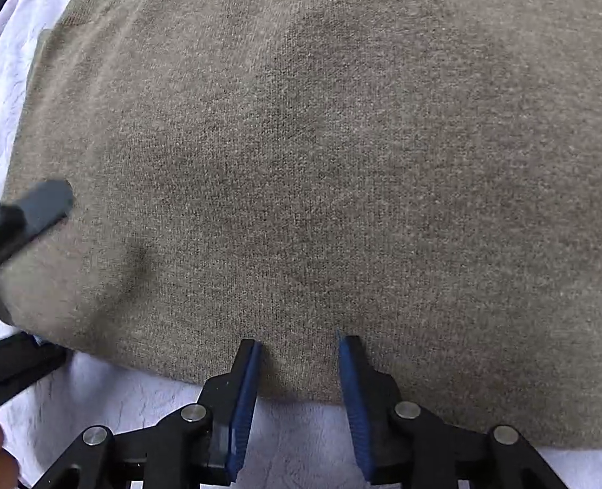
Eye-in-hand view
Q: From the spot at <458, 306>, how far is the spot at <41, 349>, in metres? Number only.
A: 0.215
Q: Report the depth value at the spot at <197, 375>. Answer in metres. Number only.
A: 0.118
Q: What depth does the camera see the spot at <41, 349> at, in metres? Number only.
A: 0.147
